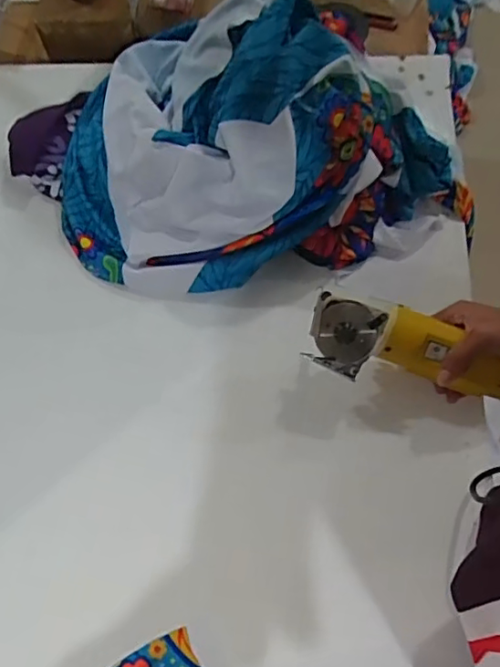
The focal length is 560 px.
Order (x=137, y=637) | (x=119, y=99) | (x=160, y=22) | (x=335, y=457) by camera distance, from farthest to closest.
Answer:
1. (x=160, y=22)
2. (x=119, y=99)
3. (x=335, y=457)
4. (x=137, y=637)

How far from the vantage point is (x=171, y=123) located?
66.3 cm

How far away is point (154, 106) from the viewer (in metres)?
0.683

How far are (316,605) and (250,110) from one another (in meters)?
0.529

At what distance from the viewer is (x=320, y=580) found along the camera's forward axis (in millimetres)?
596

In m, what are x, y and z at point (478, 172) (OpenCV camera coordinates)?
(0.669, -0.467, 1.715)

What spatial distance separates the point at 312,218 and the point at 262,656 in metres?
0.479

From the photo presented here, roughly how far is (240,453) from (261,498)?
0.057 m

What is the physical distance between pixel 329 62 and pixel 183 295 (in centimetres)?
30.1

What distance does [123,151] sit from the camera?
0.681 meters

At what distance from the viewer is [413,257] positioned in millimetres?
722

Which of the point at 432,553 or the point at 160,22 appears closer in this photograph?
the point at 432,553

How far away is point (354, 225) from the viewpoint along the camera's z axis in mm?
697

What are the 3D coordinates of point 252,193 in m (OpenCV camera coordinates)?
(0.002, -0.153, 0.635)

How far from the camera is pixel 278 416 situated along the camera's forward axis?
0.649m

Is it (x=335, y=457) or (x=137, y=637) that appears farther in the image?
(x=335, y=457)

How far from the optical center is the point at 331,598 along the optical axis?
586 mm

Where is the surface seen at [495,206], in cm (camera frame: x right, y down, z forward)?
(74.7, -38.2, 177.3)

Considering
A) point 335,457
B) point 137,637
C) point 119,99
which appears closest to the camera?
point 137,637

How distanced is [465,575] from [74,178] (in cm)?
64.9

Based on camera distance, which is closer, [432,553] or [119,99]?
[432,553]

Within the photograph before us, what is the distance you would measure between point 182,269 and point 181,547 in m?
0.328

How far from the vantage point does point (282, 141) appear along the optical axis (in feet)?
1.995
